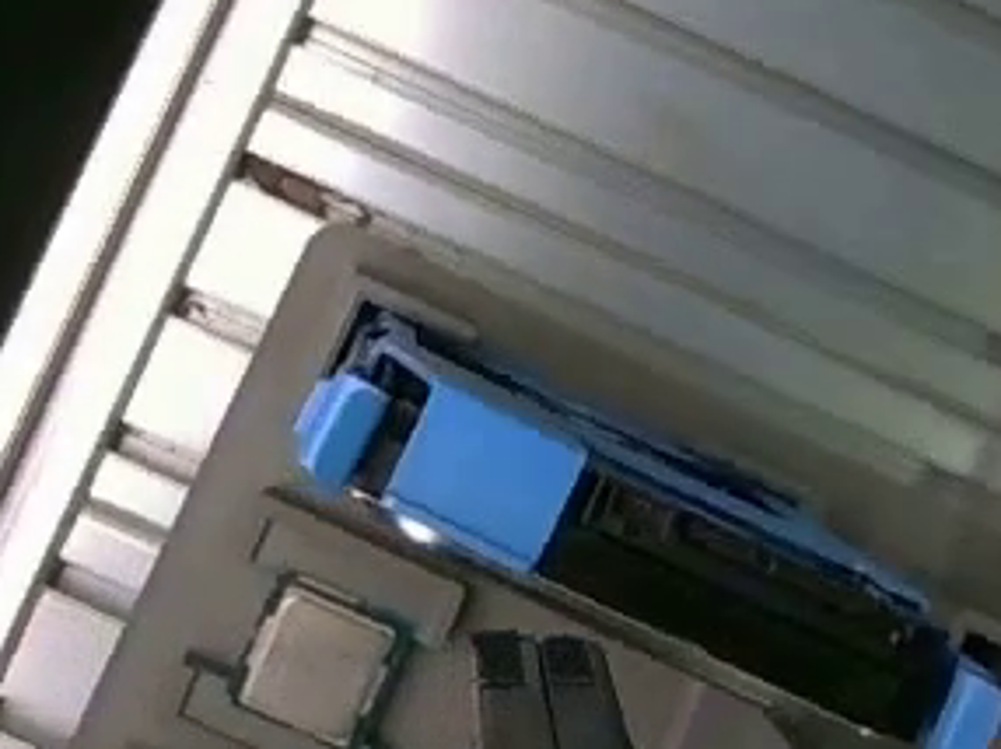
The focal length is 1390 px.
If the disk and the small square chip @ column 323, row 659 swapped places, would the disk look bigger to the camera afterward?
No.
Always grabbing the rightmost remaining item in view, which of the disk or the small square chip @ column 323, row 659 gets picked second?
The small square chip.
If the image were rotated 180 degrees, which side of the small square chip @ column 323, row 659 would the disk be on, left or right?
Left.
